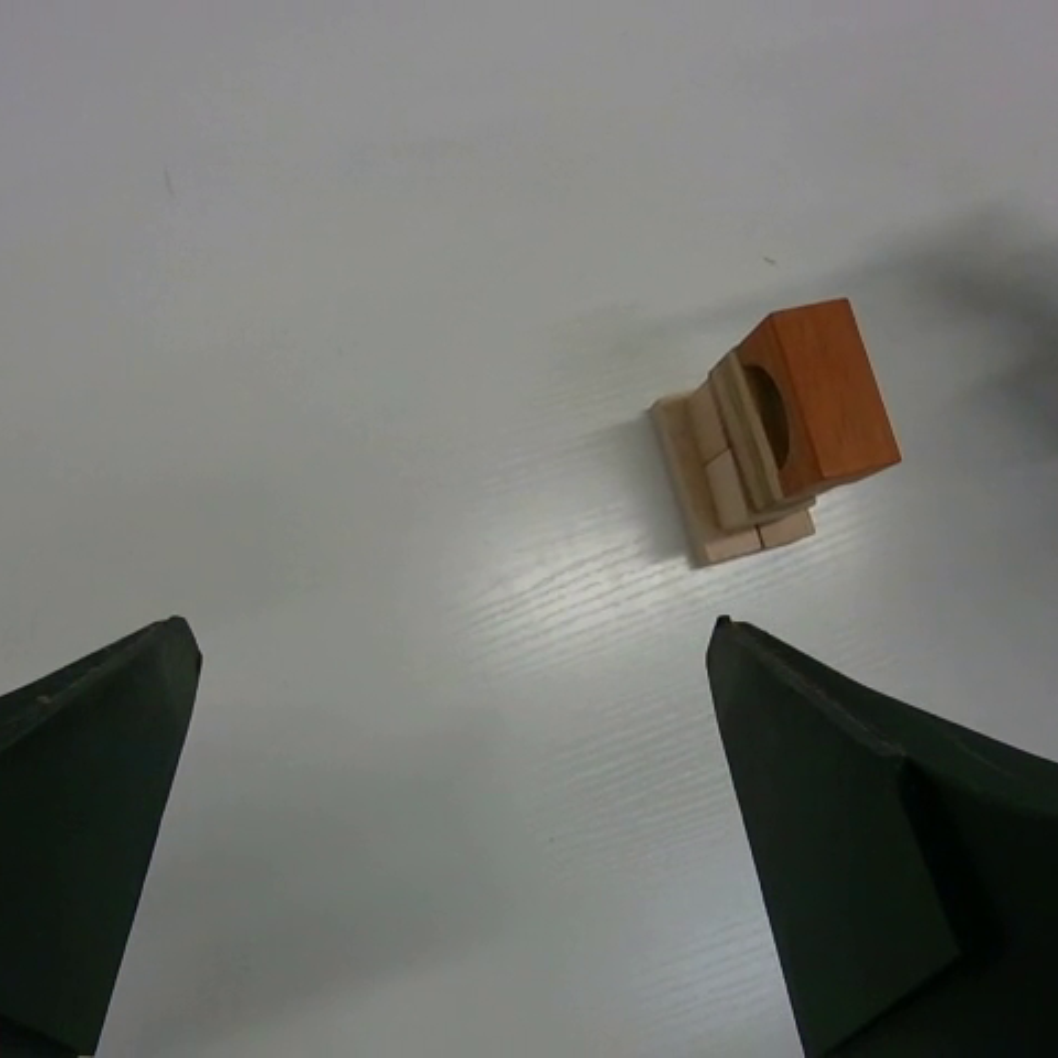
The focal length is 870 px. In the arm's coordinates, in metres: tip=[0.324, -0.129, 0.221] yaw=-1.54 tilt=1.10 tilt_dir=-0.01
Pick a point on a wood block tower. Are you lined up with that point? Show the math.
Wood block tower: pixel (783, 424)
Spot straight below the gripper: (429, 691)
Offset right in the picture ≈ 0.124 m
Offset up in the picture ≈ 0.088 m
Picture right, in the arm's axes = (cos(yaw), sin(yaw)) = (cos(-1.54), sin(-1.54)) = (0.031, -1.000)
Picture up, in the arm's axes = (-sin(yaw), cos(yaw)) = (1.000, 0.031)
Move = offset right × picture right + offset up × picture up = 0.124 × (0.031, -1.000) + 0.088 × (1.000, 0.031) = (0.092, -0.121) m
Goal = tip + move = (0.324, -0.129) + (0.092, -0.121) = (0.416, -0.250) m
Length of the move = √(0.092² + (-0.121)²) = 0.152 m
Lined up (within 0.02 m)? 0.152 ≥ 0.02, so no
